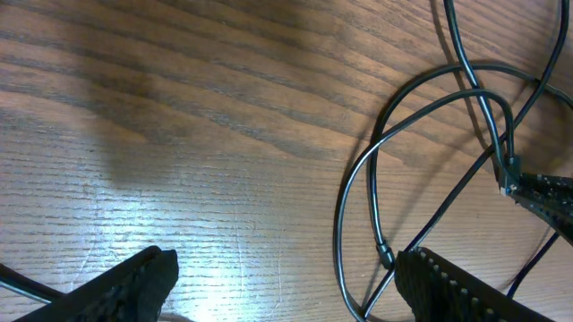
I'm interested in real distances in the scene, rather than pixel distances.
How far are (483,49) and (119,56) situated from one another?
0.763 ft

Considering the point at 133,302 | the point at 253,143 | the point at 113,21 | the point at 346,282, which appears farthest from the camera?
the point at 346,282

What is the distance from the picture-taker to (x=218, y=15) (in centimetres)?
14.0

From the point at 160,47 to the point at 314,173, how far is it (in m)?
0.105

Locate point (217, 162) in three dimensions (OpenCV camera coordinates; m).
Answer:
(-0.038, 0.000, 0.155)

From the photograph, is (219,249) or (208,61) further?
(219,249)

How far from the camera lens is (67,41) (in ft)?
0.397

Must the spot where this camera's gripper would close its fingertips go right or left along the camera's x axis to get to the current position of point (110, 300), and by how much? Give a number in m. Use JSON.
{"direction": "left", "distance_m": 0.041}

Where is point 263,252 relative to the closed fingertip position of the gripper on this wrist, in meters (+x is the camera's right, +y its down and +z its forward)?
(-0.014, 0.022, 0.081)

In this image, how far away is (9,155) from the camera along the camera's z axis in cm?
12.2

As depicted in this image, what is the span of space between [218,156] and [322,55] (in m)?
0.081

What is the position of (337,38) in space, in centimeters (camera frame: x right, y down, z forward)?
(2.7, -7.0, 16.5)

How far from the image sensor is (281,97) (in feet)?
0.525

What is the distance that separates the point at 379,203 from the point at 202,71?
141 mm

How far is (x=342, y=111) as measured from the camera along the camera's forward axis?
0.577 feet

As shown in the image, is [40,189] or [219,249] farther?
[219,249]

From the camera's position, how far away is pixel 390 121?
7.50 inches

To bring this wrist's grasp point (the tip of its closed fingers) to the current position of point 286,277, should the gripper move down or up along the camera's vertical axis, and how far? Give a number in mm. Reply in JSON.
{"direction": "down", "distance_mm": 41}

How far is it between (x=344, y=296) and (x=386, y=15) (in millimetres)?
185

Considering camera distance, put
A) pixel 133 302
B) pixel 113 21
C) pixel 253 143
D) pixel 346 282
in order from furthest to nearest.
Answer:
1. pixel 346 282
2. pixel 253 143
3. pixel 113 21
4. pixel 133 302

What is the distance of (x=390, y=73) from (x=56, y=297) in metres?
0.219

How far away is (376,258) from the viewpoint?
8.33 inches

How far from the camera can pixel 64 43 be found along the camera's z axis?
121 mm

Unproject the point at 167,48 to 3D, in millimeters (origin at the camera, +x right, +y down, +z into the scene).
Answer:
(-56, -53, 135)

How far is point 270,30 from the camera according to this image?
150 mm

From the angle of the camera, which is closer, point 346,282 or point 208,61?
point 208,61

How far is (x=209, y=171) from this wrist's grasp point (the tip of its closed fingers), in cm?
7.7
